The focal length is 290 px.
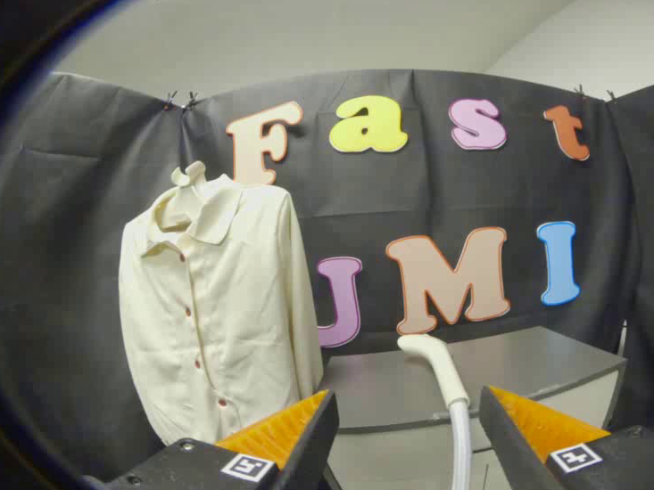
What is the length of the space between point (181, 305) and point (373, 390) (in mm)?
363

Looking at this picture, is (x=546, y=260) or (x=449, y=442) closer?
(x=449, y=442)

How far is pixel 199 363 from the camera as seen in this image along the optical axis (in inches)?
16.26

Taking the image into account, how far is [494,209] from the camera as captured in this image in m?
0.718

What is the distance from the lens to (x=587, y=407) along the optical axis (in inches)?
9.34

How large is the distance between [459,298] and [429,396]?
1.433ft

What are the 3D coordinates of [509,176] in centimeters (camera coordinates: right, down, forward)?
(52.9, -25.3, 71.6)

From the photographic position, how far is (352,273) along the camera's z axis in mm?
786

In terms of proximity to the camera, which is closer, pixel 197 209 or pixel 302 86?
pixel 197 209

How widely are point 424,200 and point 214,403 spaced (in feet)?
2.454

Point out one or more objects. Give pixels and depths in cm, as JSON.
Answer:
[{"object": "cream button-up shirt", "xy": [217, 306], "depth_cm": 43.3}, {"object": "grey cabinet", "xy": [529, 369], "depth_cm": 35.2}]

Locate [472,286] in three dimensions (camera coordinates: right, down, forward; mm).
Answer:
(397, 130, 712)

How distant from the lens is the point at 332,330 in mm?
791

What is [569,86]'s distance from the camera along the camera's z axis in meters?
0.789

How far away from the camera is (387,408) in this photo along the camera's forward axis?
337 mm

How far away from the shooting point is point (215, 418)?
390mm

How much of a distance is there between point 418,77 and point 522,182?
557mm

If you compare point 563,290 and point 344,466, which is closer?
point 344,466
